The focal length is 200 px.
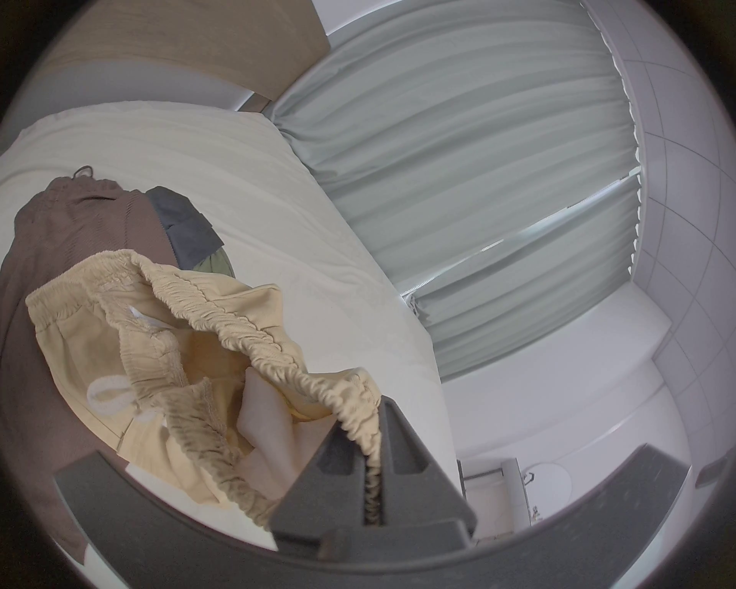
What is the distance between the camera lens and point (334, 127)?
31.73 inches

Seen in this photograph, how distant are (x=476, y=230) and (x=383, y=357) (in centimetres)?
98.3

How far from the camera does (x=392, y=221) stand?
3.730 feet

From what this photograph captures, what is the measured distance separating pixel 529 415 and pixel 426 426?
1.583 meters

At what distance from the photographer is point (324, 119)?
781 millimetres

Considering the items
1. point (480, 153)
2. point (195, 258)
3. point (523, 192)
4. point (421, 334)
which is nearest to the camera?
point (195, 258)

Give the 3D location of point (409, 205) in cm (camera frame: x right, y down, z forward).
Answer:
(24.1, -51.1, 106.7)

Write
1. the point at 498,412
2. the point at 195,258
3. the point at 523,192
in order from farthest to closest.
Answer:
the point at 498,412 → the point at 523,192 → the point at 195,258

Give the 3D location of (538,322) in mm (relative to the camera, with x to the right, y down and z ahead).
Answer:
(1669, 271, 1569)

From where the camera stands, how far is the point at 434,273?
133.4 cm

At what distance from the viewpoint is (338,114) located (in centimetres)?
76.6

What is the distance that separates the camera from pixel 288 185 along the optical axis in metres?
0.659

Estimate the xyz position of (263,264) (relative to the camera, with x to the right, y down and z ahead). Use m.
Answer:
(-0.227, -0.067, 0.398)

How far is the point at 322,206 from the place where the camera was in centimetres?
87.1

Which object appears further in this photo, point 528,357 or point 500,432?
point 528,357

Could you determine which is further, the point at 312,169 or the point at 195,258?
the point at 312,169

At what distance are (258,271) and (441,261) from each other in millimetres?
1163

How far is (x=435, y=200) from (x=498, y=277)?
0.744 m

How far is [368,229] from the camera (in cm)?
117.5

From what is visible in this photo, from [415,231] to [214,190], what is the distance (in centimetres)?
104.7

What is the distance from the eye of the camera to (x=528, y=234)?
1094 mm

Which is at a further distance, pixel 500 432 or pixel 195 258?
pixel 500 432

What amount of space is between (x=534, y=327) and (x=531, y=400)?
0.728m
